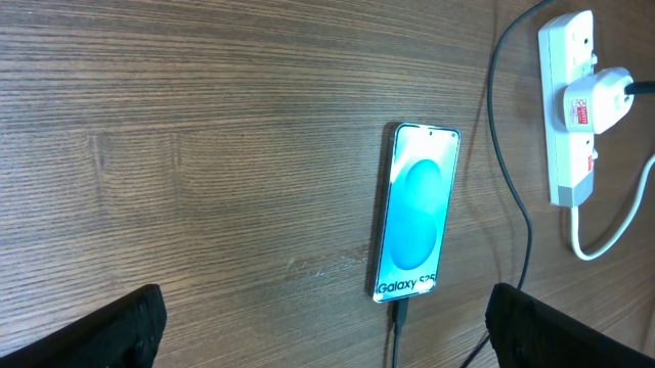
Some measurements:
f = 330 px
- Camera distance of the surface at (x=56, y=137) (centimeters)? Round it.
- It's roughly 16 centimeters from the lens.
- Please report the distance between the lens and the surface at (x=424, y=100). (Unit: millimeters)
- The depth is 264 millimeters.
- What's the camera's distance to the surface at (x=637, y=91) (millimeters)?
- Roughly 299 millimeters.
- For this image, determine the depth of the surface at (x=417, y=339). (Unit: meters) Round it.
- The depth is 0.32 meters.
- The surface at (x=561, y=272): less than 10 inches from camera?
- nope
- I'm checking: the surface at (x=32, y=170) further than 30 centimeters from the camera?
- nope
